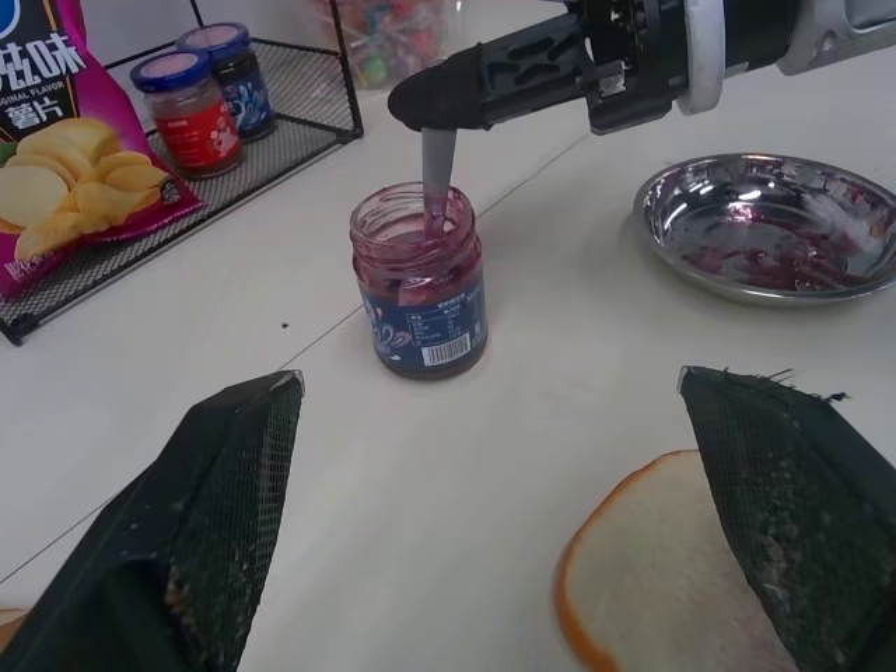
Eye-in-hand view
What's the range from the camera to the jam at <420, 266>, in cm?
About 22.4 centimetres
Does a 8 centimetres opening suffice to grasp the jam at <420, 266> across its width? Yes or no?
Yes
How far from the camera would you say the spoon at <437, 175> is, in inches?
About 9.2 inches
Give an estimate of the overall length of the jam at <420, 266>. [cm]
About 9.0 centimetres
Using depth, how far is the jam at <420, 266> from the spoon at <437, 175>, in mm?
About 42 millimetres
